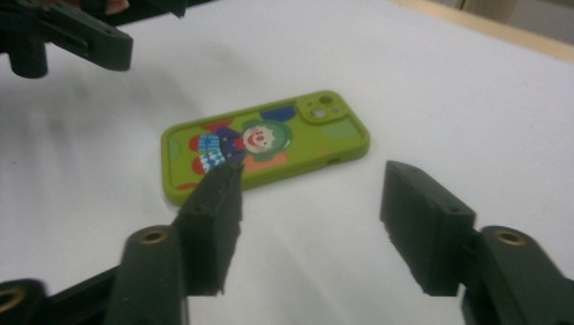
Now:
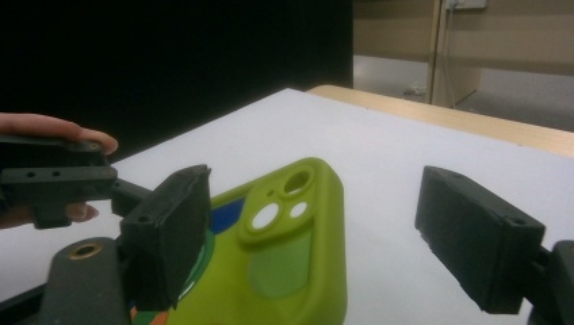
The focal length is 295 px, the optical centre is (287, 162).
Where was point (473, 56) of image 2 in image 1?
out of view
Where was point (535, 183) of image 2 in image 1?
[559, 93]
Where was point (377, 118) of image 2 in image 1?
[408, 16]
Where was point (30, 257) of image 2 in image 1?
[48, 102]
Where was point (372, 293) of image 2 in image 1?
[385, 162]
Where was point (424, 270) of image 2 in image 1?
[435, 150]
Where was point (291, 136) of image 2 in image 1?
[315, 22]
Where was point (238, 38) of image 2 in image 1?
out of view
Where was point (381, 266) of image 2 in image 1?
[395, 143]
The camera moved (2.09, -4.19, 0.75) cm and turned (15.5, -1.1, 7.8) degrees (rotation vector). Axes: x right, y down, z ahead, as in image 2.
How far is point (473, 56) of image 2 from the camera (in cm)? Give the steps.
Match in image 1: out of view, so can't triangulate
Depth ≈ 139.5 cm
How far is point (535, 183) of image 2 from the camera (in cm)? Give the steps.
Match in image 1: (559, 93)
Lens distortion: small
With the camera's turn undone = (559, 93) rotated by (-15.5, 1.1, -7.8) degrees = (552, 138)
Shift in y = 138 - 183 = -45 px
Pixels from centre = 138 - 162 = -24 px
Depth = (focal length * move down - pixels from centre * move ahead) / shift = (295 * (-4.19) - (-24) * 0.75) / (-45) = (-1236.05 - (-18)) / (-45) = -1218.05 / (-45) = 27.1 cm
